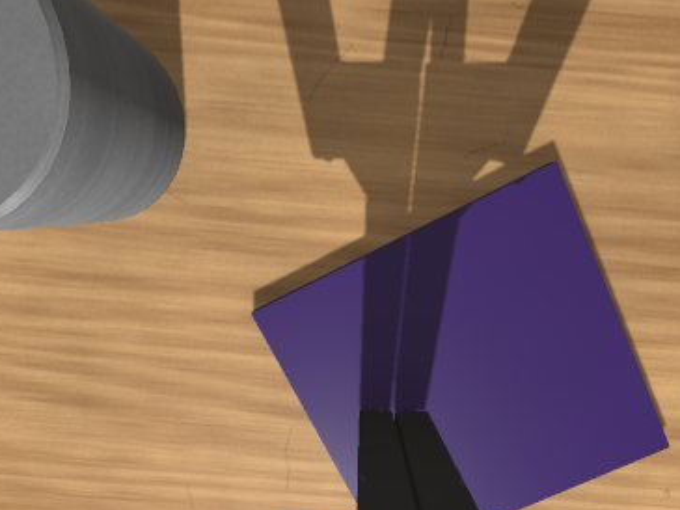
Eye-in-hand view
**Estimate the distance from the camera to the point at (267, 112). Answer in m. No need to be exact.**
0.12

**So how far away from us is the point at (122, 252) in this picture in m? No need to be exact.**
0.12

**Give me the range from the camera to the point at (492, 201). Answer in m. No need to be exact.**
0.11

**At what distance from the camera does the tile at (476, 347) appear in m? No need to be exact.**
0.12

